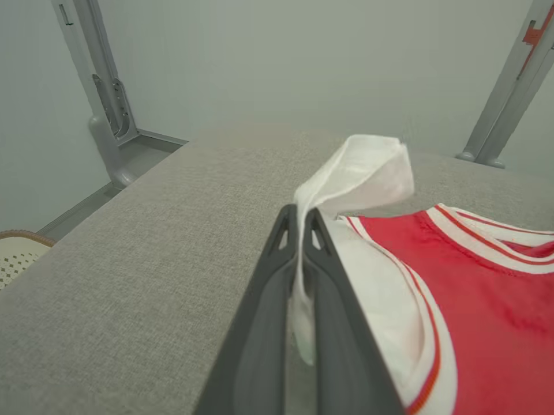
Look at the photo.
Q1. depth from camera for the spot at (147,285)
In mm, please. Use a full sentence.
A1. Seen from the camera, the spot at (147,285) lies at a depth of 197 mm.

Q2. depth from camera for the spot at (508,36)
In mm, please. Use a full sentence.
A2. Seen from the camera, the spot at (508,36) lies at a depth of 451 mm.

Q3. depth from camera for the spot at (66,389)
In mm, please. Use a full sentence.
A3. Seen from the camera, the spot at (66,389) lies at a depth of 152 mm.

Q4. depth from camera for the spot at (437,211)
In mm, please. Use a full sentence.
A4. Seen from the camera, the spot at (437,211) lies at a depth of 229 mm.

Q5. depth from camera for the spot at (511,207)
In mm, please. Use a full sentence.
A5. Seen from the camera, the spot at (511,207) lies at a depth of 253 mm.

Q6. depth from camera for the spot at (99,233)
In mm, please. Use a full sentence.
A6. Seen from the camera, the spot at (99,233) lies at a depth of 241 mm.

